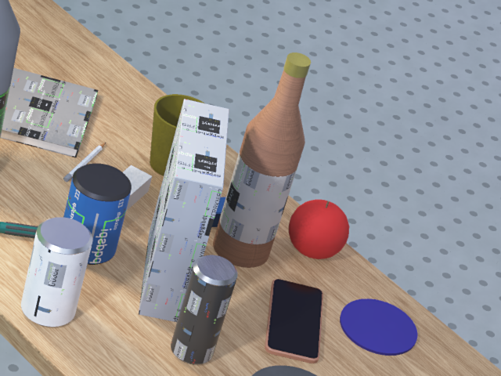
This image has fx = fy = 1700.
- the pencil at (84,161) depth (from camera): 229 centimetres.
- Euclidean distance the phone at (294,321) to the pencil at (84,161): 38 centimetres.
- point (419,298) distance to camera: 358 centimetres.
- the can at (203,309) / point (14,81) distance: 58 centimetres.
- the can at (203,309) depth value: 197 centimetres.
